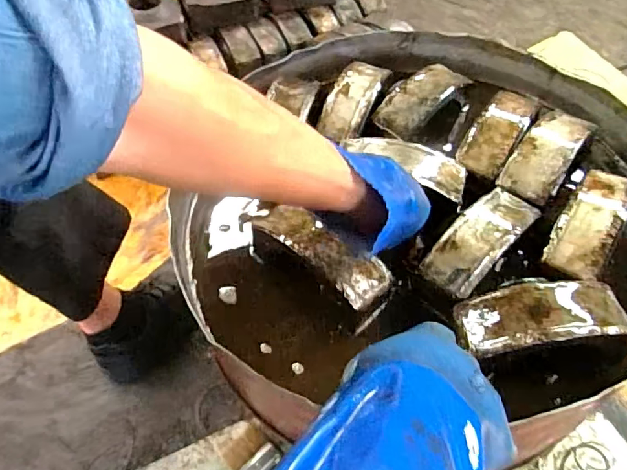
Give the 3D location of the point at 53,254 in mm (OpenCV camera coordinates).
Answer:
(-321, 24, 610)

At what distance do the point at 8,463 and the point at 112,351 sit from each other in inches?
9.17

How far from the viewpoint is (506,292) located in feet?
1.52

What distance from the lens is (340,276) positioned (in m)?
0.50

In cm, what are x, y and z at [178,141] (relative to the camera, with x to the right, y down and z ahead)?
(-8.6, -6.0, 31.4)

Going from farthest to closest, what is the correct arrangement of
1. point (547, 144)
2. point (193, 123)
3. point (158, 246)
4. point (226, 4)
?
point (226, 4)
point (158, 246)
point (547, 144)
point (193, 123)

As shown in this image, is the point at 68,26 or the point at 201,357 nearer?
the point at 68,26

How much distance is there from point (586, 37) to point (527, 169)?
3.885ft

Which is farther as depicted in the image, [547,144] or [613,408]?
[613,408]

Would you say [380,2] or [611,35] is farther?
[611,35]

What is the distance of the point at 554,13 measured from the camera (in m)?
1.53

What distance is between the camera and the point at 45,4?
0.755 ft

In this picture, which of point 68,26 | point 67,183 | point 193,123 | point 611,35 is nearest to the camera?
point 68,26

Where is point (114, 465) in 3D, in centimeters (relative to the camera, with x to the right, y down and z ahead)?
(-30.8, 35.5, 76.2)

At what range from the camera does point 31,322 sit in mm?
965

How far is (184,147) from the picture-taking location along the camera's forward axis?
12.55 inches

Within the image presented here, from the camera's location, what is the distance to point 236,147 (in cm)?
33.5

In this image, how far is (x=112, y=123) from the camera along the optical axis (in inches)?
10.41

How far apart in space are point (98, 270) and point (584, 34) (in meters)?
1.52

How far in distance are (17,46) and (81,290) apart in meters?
0.52

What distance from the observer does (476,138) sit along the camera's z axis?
0.61m

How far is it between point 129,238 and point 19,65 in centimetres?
86.4

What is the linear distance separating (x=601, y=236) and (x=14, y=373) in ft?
3.06
